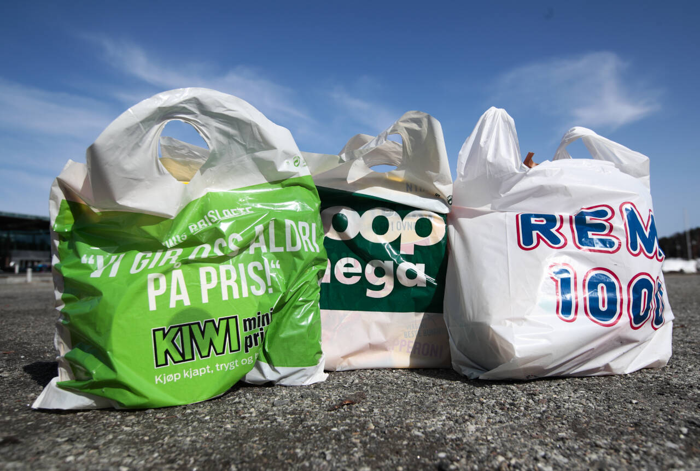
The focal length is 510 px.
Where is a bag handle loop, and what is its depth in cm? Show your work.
Location: (220, 132)
Edge pixels: (88, 168), (290, 134)
Apparent size = √((290 − 88)² + (168 − 134)²) = 205 px
Physical size ≈ 26.0 cm
Distance from the camera = focal length × physical size ÷ apparent size = 510 × 26.0 ÷ 205 = 64.7 cm
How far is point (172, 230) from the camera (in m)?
0.638
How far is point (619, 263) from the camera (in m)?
0.707
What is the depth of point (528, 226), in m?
0.718
